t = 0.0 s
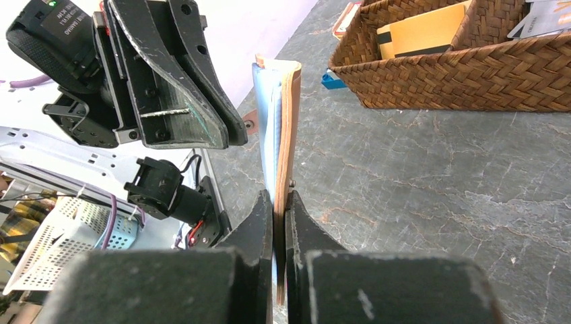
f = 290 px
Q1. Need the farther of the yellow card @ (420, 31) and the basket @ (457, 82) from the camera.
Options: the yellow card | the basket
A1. the yellow card

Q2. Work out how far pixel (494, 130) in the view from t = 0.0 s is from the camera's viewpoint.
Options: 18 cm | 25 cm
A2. 25 cm

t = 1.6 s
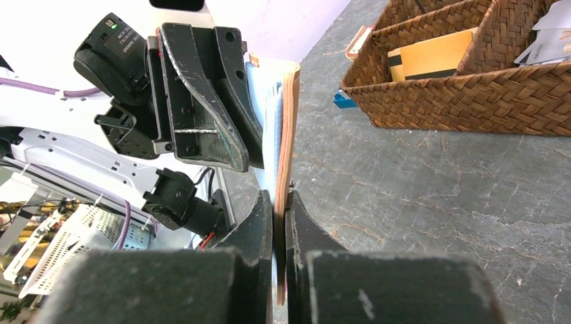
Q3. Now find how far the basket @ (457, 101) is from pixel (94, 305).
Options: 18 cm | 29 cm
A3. 29 cm

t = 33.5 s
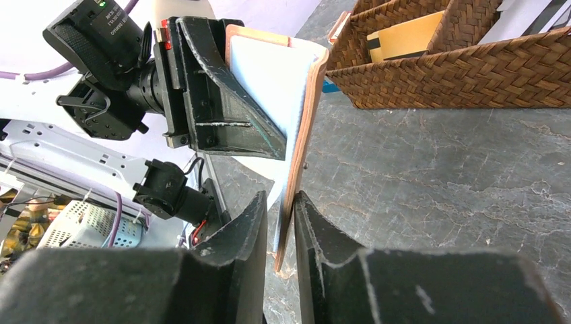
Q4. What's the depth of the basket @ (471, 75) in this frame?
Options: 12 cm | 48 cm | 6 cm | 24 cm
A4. 24 cm

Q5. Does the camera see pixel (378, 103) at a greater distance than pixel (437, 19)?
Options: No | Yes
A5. Yes

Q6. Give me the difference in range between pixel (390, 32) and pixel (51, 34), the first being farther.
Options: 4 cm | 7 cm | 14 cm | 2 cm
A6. 14 cm

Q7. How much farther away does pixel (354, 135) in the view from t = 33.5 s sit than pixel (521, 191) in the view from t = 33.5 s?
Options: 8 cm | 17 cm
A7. 17 cm

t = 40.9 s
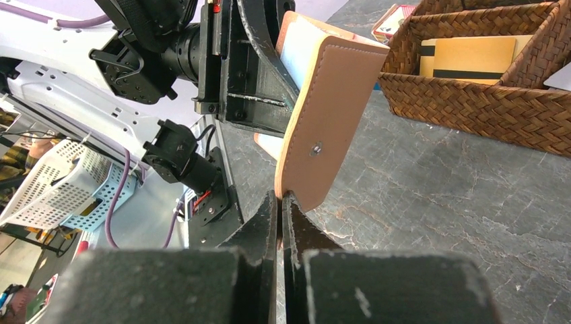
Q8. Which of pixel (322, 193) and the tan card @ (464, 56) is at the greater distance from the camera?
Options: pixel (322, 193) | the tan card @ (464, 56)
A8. the tan card @ (464, 56)

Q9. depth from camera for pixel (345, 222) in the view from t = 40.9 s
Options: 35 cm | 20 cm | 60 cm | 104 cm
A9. 35 cm

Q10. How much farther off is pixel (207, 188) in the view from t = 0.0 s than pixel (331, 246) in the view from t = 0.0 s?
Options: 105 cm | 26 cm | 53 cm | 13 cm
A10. 53 cm

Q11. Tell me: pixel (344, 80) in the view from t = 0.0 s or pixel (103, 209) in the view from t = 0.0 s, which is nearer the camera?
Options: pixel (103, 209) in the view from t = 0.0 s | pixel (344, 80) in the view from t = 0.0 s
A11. pixel (344, 80) in the view from t = 0.0 s

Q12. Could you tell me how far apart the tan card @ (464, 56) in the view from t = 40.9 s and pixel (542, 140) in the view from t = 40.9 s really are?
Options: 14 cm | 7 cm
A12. 14 cm

